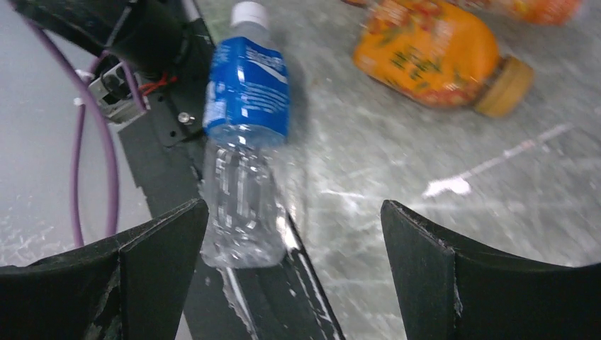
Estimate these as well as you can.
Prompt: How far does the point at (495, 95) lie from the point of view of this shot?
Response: Depth: 200 millimetres.

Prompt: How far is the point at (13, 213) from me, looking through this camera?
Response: Depth: 326 millimetres.

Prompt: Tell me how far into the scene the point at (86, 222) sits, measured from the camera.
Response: The depth is 303 millimetres.

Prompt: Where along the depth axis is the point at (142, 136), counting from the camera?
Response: 301 millimetres, roughly.

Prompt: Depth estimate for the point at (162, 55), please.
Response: The camera is 275 millimetres from the point at (162, 55).

